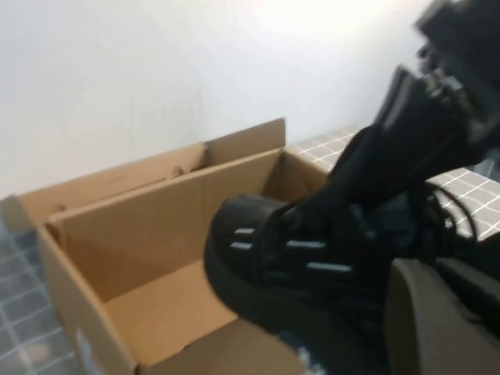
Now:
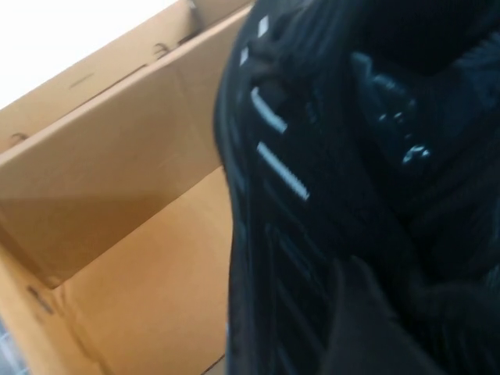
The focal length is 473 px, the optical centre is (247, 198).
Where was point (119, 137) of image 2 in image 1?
[155, 216]
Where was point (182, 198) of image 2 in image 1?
[177, 272]
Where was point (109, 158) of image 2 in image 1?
[144, 228]
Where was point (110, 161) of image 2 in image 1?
[144, 230]
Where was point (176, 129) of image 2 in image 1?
[190, 221]
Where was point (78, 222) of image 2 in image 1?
[107, 268]
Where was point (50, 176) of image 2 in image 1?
[106, 229]
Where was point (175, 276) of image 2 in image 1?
[164, 324]
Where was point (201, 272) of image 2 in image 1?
[184, 324]
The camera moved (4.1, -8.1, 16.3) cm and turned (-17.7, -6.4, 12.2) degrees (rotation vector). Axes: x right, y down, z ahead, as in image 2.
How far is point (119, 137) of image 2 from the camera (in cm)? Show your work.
Same point in image 1: (155, 216)
Lens distortion: small
With the camera's turn undone = (155, 216) rotated by (17.7, 6.4, -12.2) degrees = (197, 83)
Shift in x = 197 - 119 = 78 px
Pixels from centre = 197 - 247 = -50 px
Depth = (focal length * move right - pixels from centre * move ahead) / shift = (473 * 4.1 - (-50) * 16.3) / 78 = (1939.3 - (-815)) / 78 = 2754.3 / 78 = 35.3 cm
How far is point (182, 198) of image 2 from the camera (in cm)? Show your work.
Same point in image 1: (177, 272)
Lens distortion: small
With the camera's turn undone = (177, 272) rotated by (17.7, 6.4, -12.2) degrees = (232, 133)
Shift in y = 133 - 198 = -65 px
Pixels from centre = 133 - 198 = -65 px
Depth = (focal length * move down - pixels from centre * move ahead) / shift = (473 * (-8.1) - (-65) * 16.3) / (-65) = (-3831.3 - (-1059.5)) / (-65) = -2771.8 / (-65) = 42.6 cm
